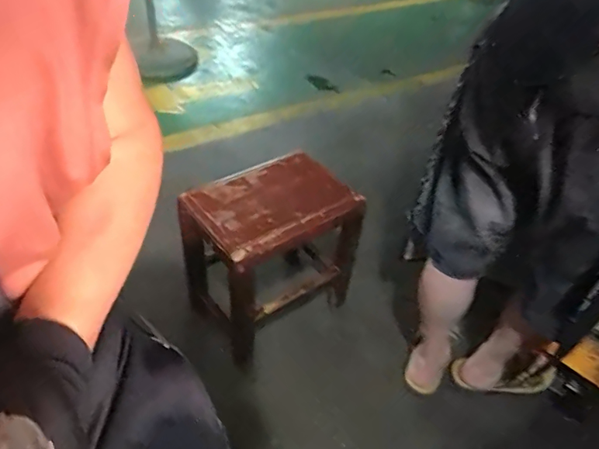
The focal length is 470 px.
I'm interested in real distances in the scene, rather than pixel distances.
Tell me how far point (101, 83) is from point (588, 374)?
4.196 ft

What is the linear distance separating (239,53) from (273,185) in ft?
5.60

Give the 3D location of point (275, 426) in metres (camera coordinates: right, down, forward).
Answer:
(-0.071, 0.601, 1.389)

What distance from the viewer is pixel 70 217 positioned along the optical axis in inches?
11.51

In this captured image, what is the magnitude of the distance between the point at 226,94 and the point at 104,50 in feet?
6.85

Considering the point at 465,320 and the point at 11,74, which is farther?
the point at 465,320

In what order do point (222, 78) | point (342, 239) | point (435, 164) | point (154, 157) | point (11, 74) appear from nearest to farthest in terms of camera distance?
point (11, 74) < point (154, 157) < point (435, 164) < point (342, 239) < point (222, 78)

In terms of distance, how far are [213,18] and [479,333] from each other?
233.1 centimetres

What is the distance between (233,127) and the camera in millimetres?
2047

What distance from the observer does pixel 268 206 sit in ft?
3.38

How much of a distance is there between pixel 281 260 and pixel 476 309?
0.58 meters

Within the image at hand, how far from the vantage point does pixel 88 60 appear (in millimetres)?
259

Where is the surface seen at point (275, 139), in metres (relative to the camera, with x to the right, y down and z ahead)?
(-0.109, -0.389, 2.153)

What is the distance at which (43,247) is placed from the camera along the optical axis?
0.28m

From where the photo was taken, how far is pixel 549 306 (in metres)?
0.91

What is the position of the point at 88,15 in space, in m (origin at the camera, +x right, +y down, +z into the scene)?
(-0.112, -0.111, 0.248)

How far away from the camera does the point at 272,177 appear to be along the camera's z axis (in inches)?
43.27

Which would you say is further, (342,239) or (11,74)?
(342,239)

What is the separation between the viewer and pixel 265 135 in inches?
86.06

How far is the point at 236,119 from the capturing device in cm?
207.8

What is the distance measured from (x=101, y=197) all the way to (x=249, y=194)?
742 millimetres

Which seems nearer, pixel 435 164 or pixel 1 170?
pixel 1 170

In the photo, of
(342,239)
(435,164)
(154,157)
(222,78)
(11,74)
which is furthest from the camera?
(222,78)
